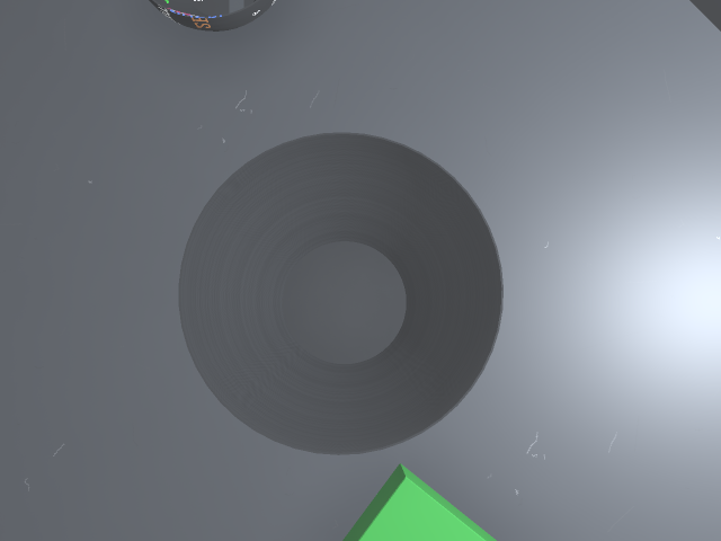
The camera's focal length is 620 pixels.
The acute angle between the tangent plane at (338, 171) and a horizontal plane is 58 degrees.
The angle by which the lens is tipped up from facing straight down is 9 degrees.
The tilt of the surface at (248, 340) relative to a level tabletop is 55 degrees.
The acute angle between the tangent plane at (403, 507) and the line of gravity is 90 degrees.
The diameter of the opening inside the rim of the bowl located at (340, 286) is 16.6cm.
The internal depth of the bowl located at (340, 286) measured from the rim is 6.9cm.
